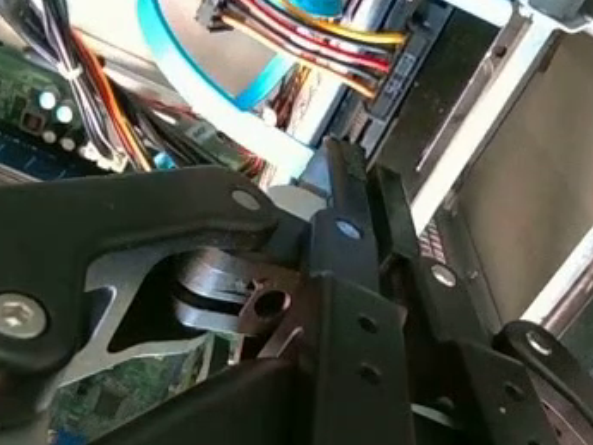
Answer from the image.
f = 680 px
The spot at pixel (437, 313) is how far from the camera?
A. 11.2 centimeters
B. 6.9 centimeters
A.
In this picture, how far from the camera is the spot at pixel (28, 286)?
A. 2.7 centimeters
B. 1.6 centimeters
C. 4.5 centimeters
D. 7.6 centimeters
D.
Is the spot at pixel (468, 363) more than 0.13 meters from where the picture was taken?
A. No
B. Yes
A.
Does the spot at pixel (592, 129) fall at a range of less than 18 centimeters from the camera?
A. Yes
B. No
B.
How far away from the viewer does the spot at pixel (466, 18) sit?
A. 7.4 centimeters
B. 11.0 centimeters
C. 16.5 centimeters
C.
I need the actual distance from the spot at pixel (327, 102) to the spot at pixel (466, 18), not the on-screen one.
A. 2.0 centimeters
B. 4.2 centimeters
B.
